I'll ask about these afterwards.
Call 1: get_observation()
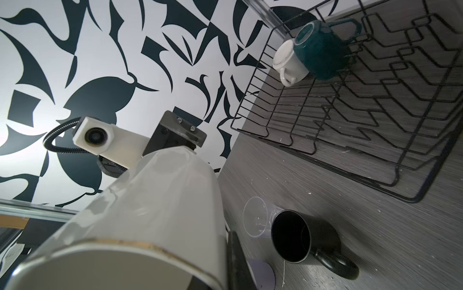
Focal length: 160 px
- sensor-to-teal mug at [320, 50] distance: 34 cm
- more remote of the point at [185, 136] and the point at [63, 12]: the point at [63, 12]
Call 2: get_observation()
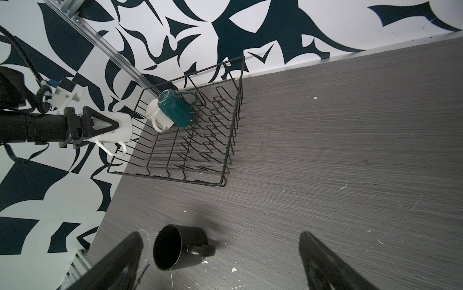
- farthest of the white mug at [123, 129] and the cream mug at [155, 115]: the cream mug
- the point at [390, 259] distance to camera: 25 cm
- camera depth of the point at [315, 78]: 44 cm
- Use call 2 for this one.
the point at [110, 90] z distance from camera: 70 cm
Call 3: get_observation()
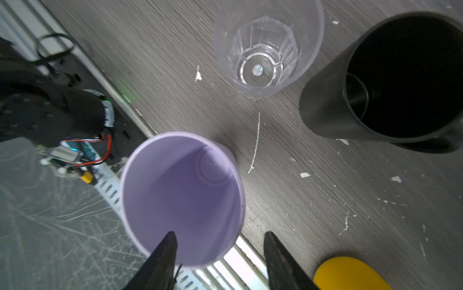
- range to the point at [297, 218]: 22 cm
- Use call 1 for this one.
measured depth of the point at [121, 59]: 55 cm
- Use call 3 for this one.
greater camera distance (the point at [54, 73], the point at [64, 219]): the point at [64, 219]
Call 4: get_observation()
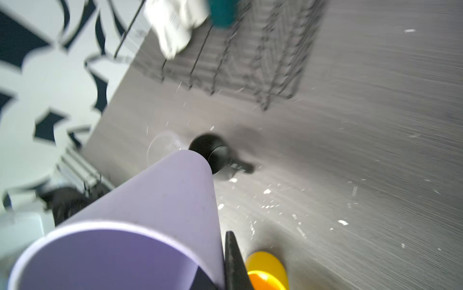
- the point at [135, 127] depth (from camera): 50 cm
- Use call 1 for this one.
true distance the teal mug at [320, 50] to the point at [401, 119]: 19 cm
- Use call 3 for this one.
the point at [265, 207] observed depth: 22 cm
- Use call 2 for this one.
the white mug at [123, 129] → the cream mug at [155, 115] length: 15 cm
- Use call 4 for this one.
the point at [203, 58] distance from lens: 47 cm
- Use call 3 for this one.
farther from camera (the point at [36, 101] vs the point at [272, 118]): the point at [272, 118]
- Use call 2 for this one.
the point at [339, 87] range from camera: 40 cm
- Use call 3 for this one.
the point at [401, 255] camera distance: 20 cm
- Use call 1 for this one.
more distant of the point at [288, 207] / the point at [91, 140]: the point at [288, 207]
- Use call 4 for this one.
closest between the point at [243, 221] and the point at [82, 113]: the point at [243, 221]
